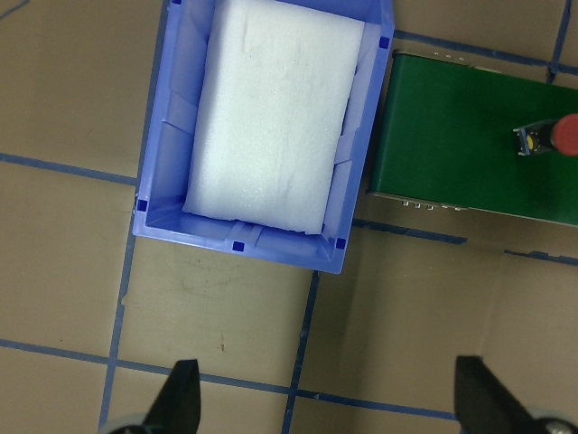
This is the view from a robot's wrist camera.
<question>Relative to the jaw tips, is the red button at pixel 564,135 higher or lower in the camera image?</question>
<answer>The red button at pixel 564,135 is higher in the camera image.</answer>
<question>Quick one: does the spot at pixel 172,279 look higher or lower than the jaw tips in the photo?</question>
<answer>The spot at pixel 172,279 is higher in the photo.</answer>
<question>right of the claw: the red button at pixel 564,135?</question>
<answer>Yes</answer>
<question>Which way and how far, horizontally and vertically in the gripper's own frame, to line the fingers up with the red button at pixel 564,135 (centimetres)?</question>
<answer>Move the gripper 24.5 cm right and 10.9 cm up.</answer>
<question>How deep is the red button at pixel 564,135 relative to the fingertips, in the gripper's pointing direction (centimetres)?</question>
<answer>The red button at pixel 564,135 is 25.2 cm ahead.</answer>
